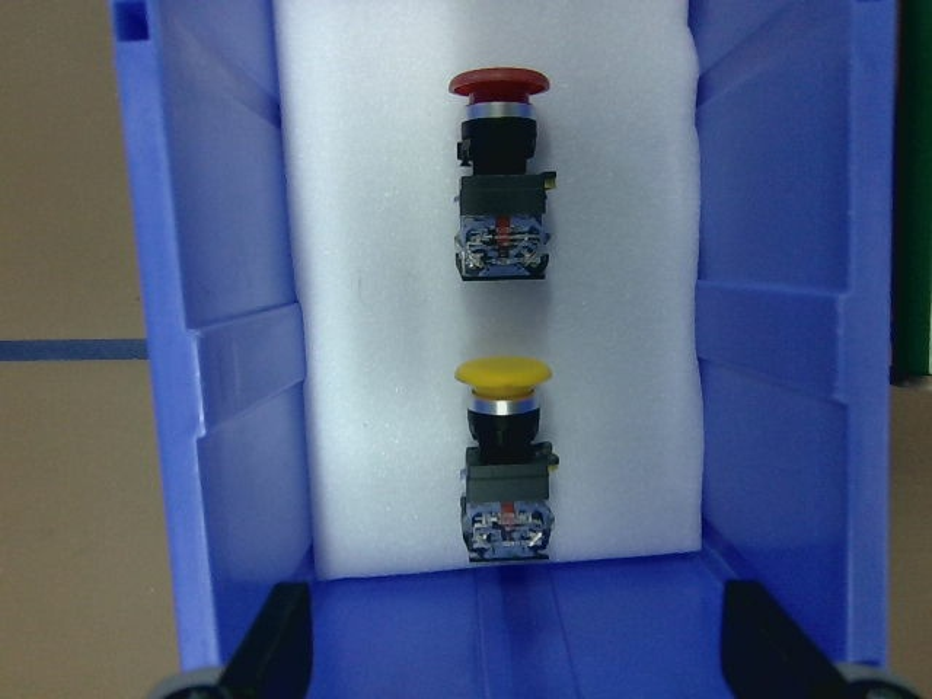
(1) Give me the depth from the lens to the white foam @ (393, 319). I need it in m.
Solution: 0.288m
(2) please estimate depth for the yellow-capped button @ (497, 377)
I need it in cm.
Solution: 26.2cm
